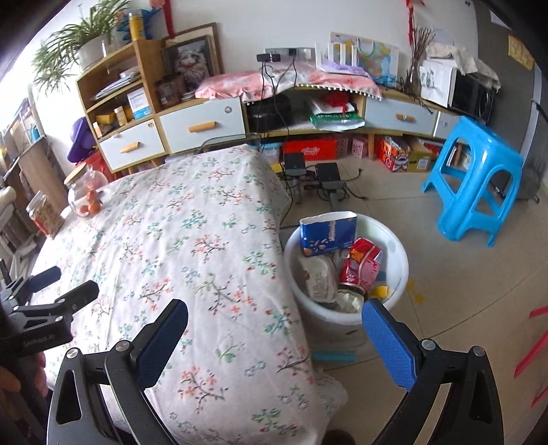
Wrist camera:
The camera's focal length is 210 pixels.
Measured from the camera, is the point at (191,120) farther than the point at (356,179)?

no

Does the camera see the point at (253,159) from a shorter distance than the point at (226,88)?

yes

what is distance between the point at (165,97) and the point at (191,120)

0.199 m

